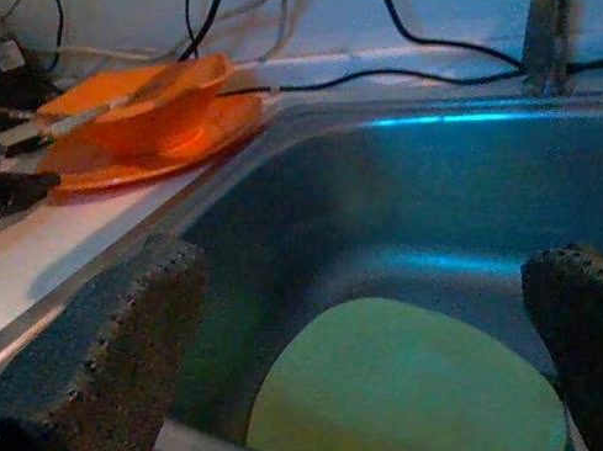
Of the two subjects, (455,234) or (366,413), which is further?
(455,234)

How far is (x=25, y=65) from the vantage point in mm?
695

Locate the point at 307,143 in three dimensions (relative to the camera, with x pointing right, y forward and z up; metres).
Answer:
(0.006, 0.451, 0.075)

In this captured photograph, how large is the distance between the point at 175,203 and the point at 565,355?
32.7 centimetres

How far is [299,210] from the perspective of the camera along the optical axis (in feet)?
1.488

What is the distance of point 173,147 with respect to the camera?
18.61 inches

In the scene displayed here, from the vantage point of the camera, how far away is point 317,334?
436 mm

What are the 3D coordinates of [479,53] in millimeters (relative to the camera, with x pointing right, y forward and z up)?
(172, 465, 167)

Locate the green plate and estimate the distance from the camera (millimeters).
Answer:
(413, 403), 363 millimeters

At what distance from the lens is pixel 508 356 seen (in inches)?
15.10

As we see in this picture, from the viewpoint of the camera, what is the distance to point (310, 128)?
18.24 inches

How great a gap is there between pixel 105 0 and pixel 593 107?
55.9cm

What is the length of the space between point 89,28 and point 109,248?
0.443 meters

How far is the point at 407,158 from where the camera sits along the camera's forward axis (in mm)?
452

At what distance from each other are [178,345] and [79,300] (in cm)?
2.1

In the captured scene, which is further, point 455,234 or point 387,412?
point 455,234

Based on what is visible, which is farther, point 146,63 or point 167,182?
point 146,63

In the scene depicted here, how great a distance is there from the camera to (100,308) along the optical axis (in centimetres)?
7.0
